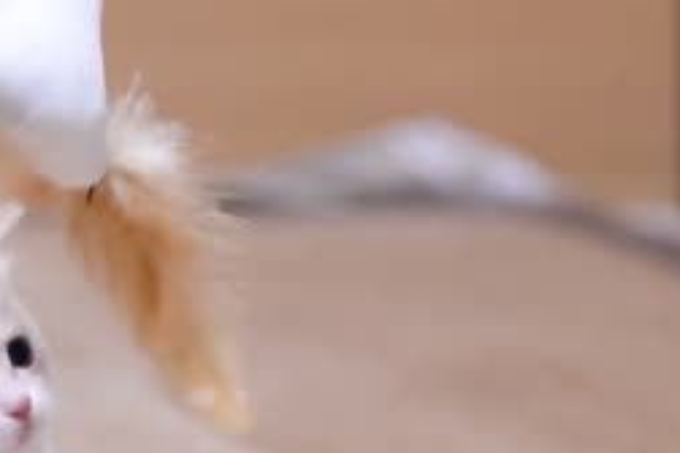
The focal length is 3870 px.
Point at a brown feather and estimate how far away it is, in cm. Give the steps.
Location: (153, 253)
Endpoints: (109, 117), (228, 429)
Size in the image = sqrt((228 - 109)^2 + (429 - 117)^2) = 334 px
Actual size: about 8.0 cm
Distance = focal length * actual size / size in the image = 3870 * 8.0 / 334 = 92.7 cm
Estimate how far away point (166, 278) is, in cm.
93.1
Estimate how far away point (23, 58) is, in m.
0.867
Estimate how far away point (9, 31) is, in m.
0.869
